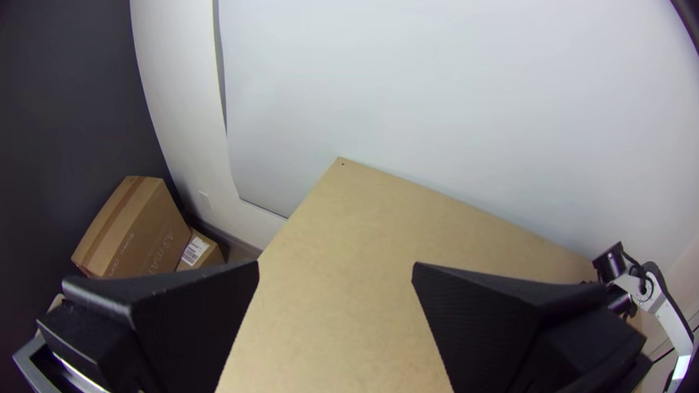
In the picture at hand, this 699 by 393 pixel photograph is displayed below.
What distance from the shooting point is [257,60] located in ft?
1.98

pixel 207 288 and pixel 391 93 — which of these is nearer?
pixel 207 288

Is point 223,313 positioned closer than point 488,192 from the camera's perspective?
Yes

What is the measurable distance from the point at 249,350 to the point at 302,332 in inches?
3.51

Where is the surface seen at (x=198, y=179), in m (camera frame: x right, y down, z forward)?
(-0.729, -0.084, 1.123)

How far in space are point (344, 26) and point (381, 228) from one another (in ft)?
1.45

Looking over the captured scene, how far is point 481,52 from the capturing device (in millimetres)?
414

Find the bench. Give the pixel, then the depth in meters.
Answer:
(333, 296), 0.417 meters

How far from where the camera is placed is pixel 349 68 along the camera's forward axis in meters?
0.54

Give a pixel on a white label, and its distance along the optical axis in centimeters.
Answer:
(195,251), 116.2 centimeters

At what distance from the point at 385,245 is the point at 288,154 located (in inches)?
17.09

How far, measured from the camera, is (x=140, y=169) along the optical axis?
1008 mm

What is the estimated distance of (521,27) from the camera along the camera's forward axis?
342 mm

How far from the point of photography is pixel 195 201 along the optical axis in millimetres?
1298

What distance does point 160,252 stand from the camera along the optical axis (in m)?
0.92

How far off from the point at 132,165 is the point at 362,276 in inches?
48.42

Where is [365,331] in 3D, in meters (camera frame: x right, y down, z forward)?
(0.027, 0.213, 0.376)

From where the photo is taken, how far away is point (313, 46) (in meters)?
0.54

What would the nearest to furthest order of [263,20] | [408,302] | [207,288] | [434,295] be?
[207,288], [434,295], [408,302], [263,20]
